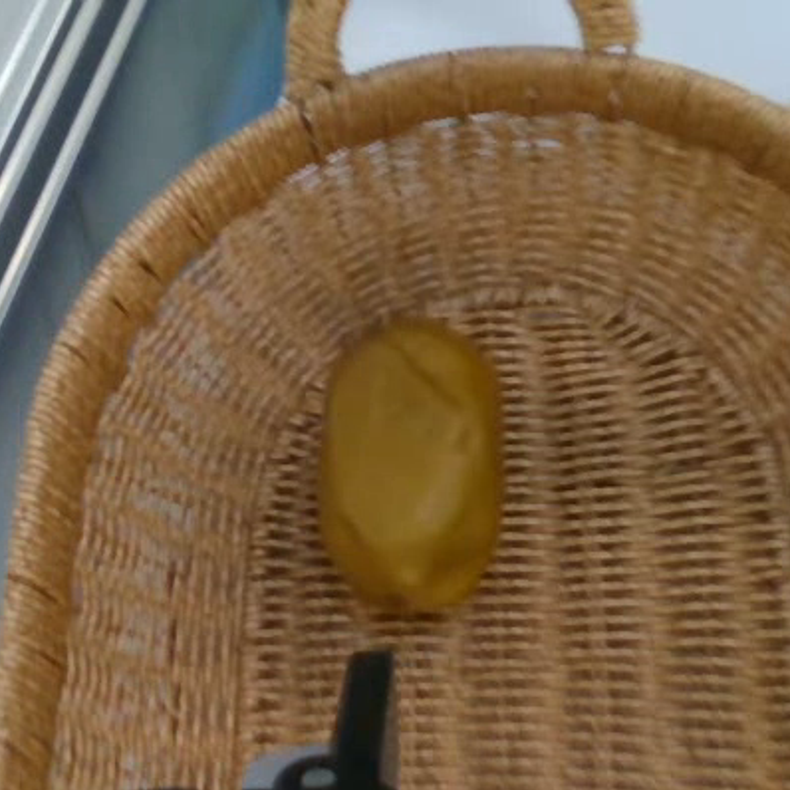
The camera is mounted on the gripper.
Query: The potato less wide than 2 centimetres? Yes or no?
Result: no
Query: Can u tell how long the potato is
Result: roughly 8.8 centimetres
Query: Depth to the potato, please.
Result: roughly 33.0 centimetres
